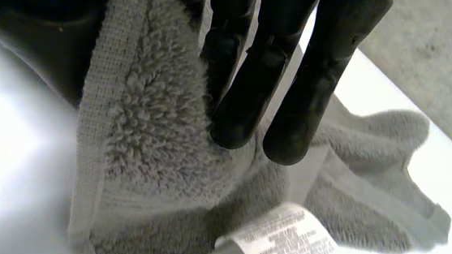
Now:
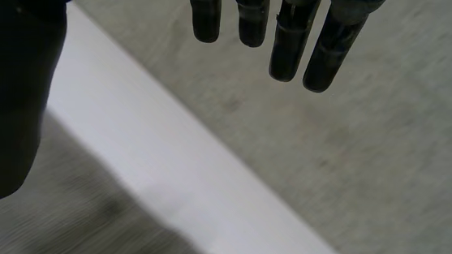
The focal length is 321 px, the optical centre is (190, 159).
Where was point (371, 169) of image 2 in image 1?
out of view
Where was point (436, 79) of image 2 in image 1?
out of view
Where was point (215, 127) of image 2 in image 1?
[399, 76]
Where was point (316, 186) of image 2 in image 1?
out of view
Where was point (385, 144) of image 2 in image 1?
out of view
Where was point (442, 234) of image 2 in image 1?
out of view
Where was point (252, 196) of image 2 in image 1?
[447, 155]
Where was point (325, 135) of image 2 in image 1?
out of view
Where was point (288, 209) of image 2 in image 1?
out of view
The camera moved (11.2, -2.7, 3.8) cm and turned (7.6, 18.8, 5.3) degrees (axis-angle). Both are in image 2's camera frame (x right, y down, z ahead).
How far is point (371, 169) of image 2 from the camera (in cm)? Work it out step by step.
In image 1: out of view, so can't triangulate
Depth by eye ≈ 55.6 cm
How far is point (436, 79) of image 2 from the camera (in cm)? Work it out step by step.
In image 1: out of view, so can't triangulate
Depth by eye ≈ 49.4 cm
